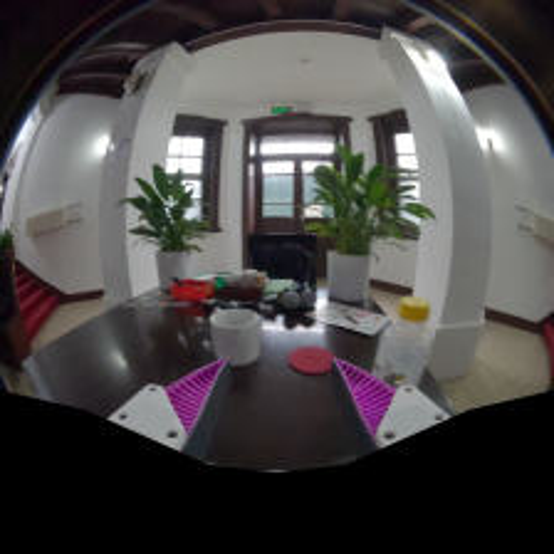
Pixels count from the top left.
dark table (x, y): (273,416)
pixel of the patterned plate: Not visible.
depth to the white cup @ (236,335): 350 mm.
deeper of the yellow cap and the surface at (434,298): The surface at (434,298).
